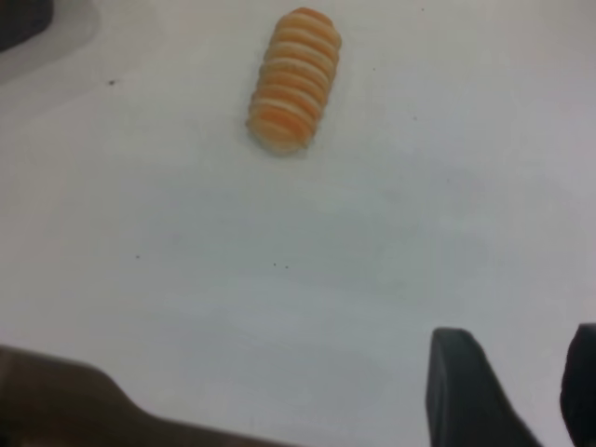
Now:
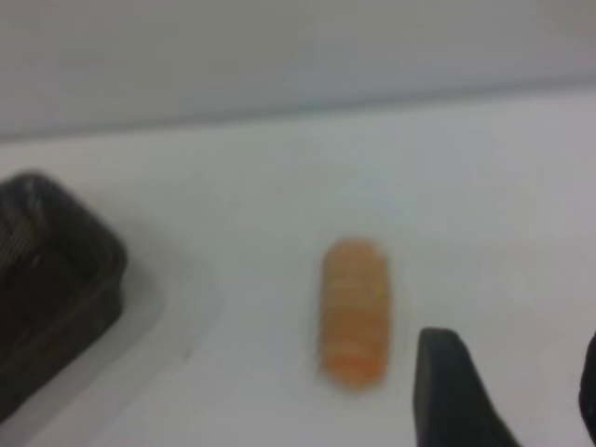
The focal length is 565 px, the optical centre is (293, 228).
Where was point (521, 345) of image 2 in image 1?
[440, 150]
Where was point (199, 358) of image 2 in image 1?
[128, 87]
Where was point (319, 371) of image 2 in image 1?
[249, 128]
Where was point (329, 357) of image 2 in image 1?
[263, 113]
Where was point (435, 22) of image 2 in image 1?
out of view
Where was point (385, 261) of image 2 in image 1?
[339, 42]
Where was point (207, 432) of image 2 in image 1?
[123, 154]
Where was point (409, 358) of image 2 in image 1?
[336, 137]
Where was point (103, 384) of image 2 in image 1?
[19, 86]
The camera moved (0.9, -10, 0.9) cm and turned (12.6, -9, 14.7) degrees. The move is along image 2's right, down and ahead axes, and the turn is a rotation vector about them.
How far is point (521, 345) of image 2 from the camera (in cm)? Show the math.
Match in image 1: (440, 150)
Lens distortion: small
Without the rotation = (440, 150) rotated by (-12.6, 9, -14.7) degrees = (526, 225)
Parallax in y = 225 − 345 = -120 px
Pixels from centre = 225 − 228 = -3 px
Depth = (focal length × move down − pixels from centre × move ahead) ÷ parallax = (565 × (-10) − (-3) × 0.9) ÷ (-120) = (-5650 − (-2.7)) ÷ (-120) = -5647.3 ÷ (-120) = 47.1 cm
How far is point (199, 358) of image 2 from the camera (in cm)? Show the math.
Match in image 1: (128, 87)
Lens distortion: small
Without the rotation = (128, 87) rotated by (-12.6, 9, -14.7) degrees = (210, 248)
Parallax in y = 248 − 358 = -110 px
Pixels from centre = 248 − 228 = 20 px
Depth = (focal length × move down − pixels from centre × move ahead) ÷ parallax = (565 × (-10) − 20 × 0.9) ÷ (-110) = (-5650 − 18) ÷ (-110) = -5668 ÷ (-110) = 51.5 cm
